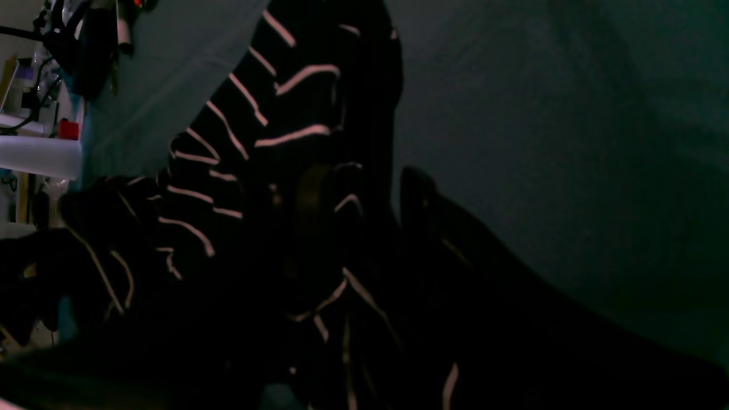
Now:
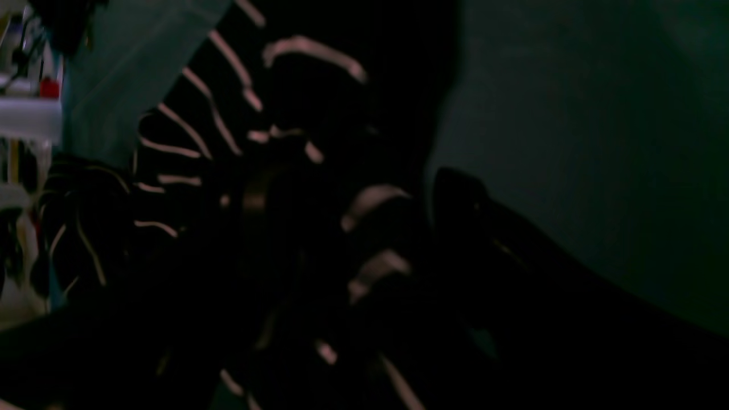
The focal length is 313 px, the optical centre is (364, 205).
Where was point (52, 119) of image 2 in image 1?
[71, 157]
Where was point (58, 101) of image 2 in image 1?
[78, 141]
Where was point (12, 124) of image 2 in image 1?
[38, 163]
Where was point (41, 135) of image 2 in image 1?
[58, 173]
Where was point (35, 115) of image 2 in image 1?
[59, 155]
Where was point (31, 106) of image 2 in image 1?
[56, 147]
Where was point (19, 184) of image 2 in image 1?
[29, 223]
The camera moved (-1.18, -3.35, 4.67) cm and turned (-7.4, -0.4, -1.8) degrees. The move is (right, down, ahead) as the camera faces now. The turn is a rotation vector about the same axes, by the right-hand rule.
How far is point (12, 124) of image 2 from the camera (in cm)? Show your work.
Same point in image 1: (38, 163)
Lens distortion: too large to triangulate
Estimated depth ~ 47.4 cm
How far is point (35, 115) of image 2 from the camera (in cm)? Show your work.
Same point in image 1: (59, 155)
Lens distortion: too large to triangulate
Estimated depth ~ 48.4 cm
